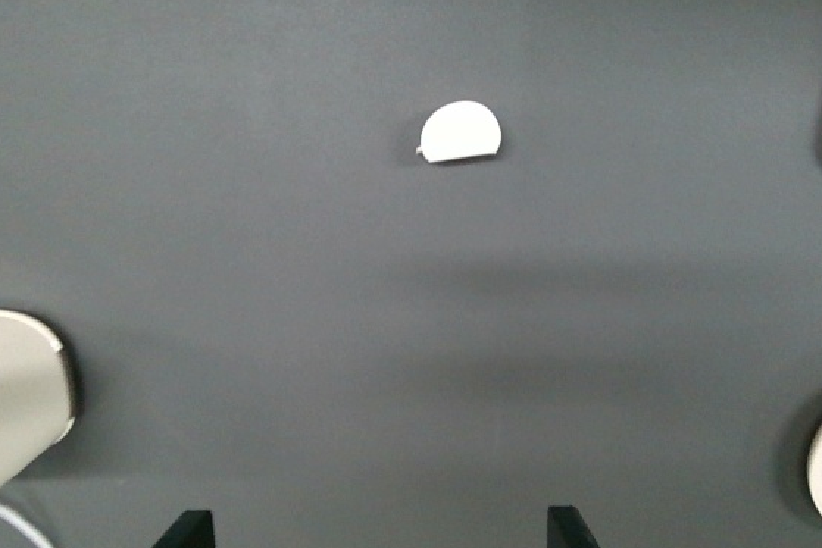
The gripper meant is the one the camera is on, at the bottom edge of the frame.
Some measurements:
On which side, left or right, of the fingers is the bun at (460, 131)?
right

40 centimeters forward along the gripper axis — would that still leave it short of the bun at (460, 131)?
no

